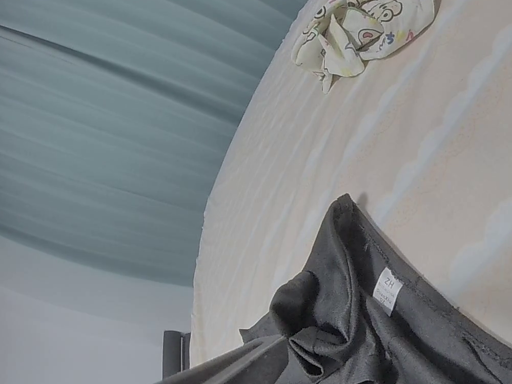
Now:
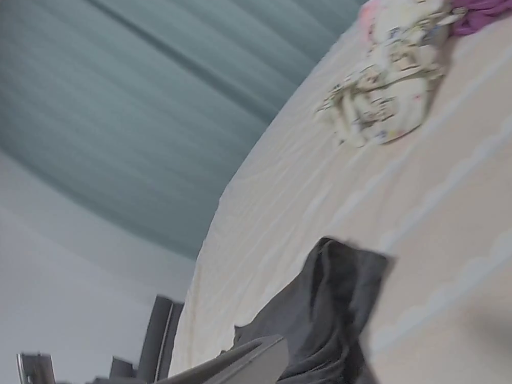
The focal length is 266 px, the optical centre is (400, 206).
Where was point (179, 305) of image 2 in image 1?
[187, 335]
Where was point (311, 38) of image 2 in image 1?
[266, 26]
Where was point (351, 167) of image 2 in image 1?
[353, 98]
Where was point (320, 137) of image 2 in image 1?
[303, 96]
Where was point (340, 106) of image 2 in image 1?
[327, 34]
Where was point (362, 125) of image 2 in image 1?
[356, 50]
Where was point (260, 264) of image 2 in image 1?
[261, 251]
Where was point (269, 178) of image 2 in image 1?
[252, 164]
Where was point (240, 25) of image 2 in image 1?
[192, 28]
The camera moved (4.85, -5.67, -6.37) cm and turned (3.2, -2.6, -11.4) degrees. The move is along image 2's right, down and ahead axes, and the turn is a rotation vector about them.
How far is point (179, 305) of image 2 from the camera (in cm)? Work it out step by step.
Same point in image 1: (187, 335)
Lens distortion: too large to triangulate
Depth by eye ~ 183.6 cm
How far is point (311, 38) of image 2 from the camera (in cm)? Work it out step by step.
Same point in image 1: (266, 26)
Lens distortion: too large to triangulate
Depth by eye ~ 129.5 cm
